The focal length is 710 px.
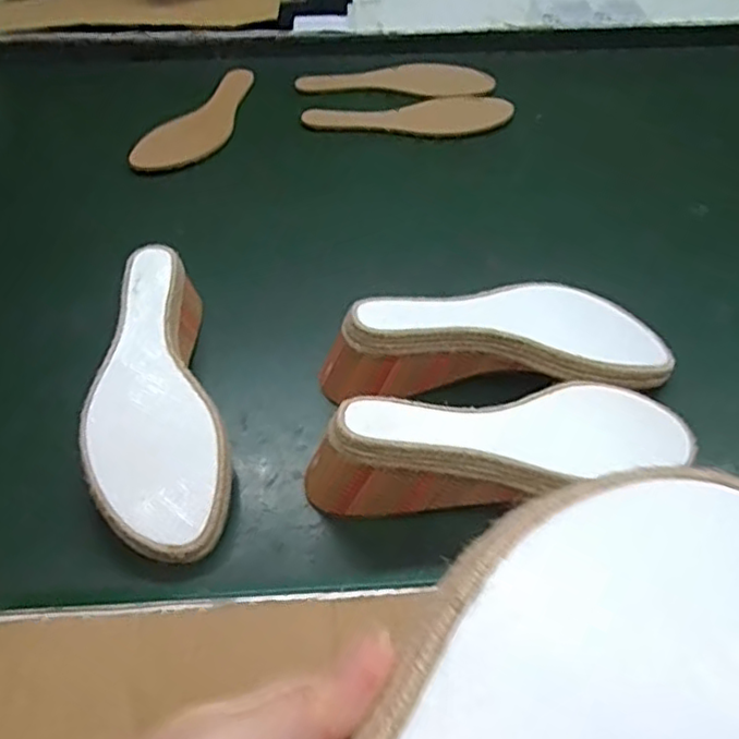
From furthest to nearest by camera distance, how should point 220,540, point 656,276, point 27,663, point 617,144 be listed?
point 617,144
point 656,276
point 220,540
point 27,663

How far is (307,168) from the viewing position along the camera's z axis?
0.754 metres

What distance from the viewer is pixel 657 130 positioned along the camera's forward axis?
0.793m

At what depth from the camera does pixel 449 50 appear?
3.042 ft

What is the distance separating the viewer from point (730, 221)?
26.81 inches

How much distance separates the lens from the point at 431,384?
1.706 feet

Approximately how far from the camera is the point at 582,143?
30.41 inches

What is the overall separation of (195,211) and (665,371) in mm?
454

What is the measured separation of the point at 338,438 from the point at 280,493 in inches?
2.88

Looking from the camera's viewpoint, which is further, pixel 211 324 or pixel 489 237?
pixel 489 237

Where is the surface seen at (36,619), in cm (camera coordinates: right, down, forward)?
(-17.9, 13.4, 38.3)

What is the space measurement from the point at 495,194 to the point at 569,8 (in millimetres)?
443

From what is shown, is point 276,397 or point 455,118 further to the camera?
point 455,118

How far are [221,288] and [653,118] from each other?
538 mm

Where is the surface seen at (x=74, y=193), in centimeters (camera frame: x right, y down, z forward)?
(-29.6, -17.7, 71.5)

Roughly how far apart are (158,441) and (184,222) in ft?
1.009

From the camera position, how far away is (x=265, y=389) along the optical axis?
0.542 meters

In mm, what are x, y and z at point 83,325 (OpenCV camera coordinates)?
(-233, -36, 580)

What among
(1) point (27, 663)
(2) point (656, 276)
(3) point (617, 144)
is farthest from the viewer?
(3) point (617, 144)

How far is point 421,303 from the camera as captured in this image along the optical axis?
1.653 ft

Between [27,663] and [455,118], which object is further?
[455,118]

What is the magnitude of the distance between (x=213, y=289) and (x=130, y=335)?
12.9 cm

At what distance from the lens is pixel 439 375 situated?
20.37 inches
